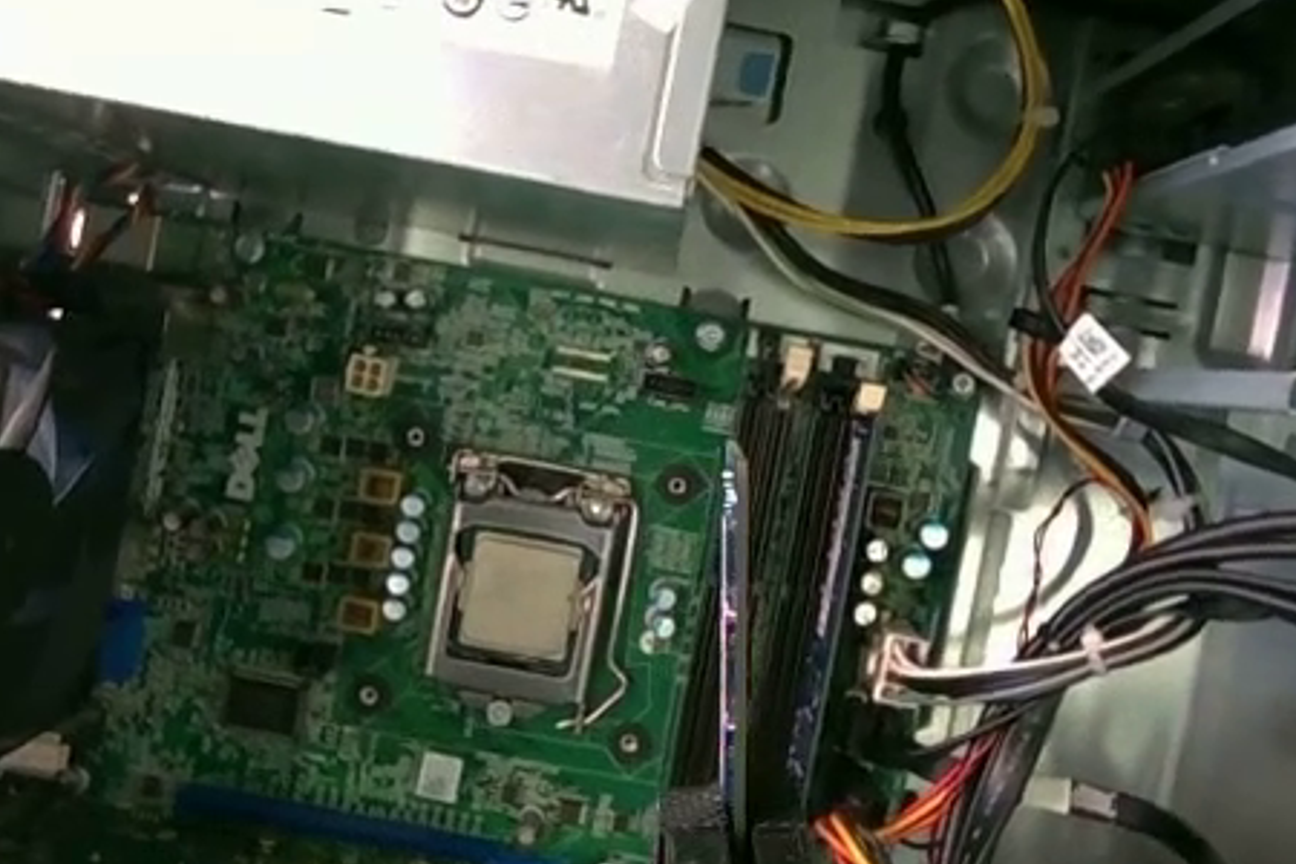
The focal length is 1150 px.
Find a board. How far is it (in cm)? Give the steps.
Location: (329, 384)
Edges: (362, 841), (467, 272)
Size in the image = √((467 − 362)² + (841 − 272)²) = 579 px
Real size ≈ 16.2 cm
Distance = focal length × real size / size in the image = 1150 × 16.2 / 579 = 32.2 cm
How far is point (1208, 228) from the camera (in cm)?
30.4
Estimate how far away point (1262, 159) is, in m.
0.228
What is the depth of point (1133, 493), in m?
0.308
